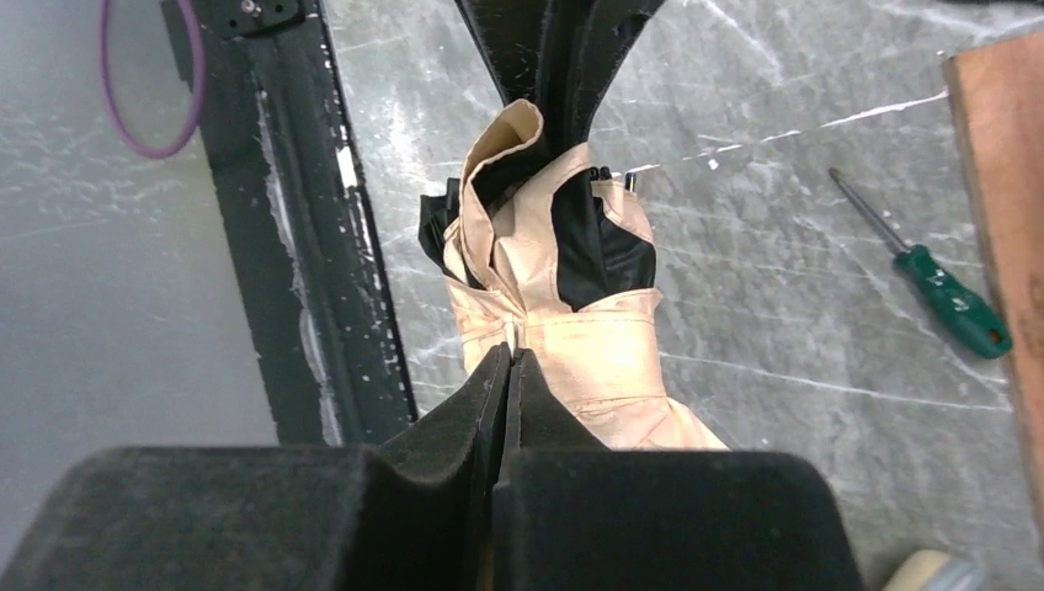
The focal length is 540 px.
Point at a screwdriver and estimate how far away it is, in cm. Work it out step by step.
Pixel: (965, 314)
Endpoints: (841, 190), (1003, 353)
Size in pixels = √((1003 - 841)² + (353 - 190)²) = 230 px
Actual size ≈ 14.3 cm
Distance = focal length · actual size / size in pixels = 540 · 14.3 / 230 = 33.6 cm
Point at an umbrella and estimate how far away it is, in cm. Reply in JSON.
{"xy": [534, 233], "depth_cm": 14.8}
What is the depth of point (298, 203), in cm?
42.0
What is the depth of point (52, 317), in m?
0.457
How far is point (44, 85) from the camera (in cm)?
44.4
